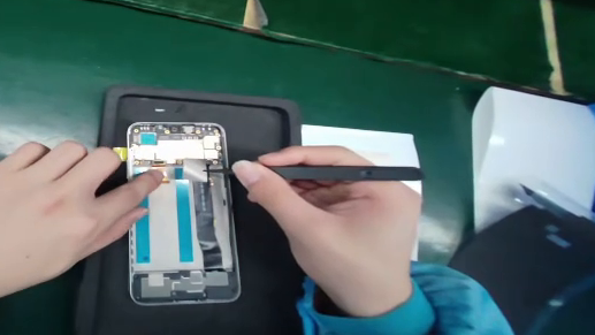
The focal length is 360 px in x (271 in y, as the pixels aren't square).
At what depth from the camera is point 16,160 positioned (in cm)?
17.6

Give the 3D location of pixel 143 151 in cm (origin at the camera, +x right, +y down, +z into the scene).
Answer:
(-10.1, -0.9, 25.7)

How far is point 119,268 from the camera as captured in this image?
9.82 inches

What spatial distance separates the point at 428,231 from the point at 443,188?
52 mm

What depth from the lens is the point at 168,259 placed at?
10.60 inches

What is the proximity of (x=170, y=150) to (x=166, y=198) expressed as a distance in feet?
0.150

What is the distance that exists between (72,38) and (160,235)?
214 millimetres

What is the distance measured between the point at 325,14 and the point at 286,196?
236 millimetres

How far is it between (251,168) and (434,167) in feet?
0.729

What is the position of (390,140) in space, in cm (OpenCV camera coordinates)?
(6.9, -3.2, 37.1)

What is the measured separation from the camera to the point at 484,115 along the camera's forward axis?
1.412ft

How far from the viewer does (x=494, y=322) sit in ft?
1.013

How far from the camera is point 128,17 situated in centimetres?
26.4

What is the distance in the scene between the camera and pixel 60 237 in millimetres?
175

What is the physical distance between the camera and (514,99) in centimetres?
43.9

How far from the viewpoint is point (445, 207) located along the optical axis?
0.419 m

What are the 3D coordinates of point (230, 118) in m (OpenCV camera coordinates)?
(-0.046, -0.048, 0.300)
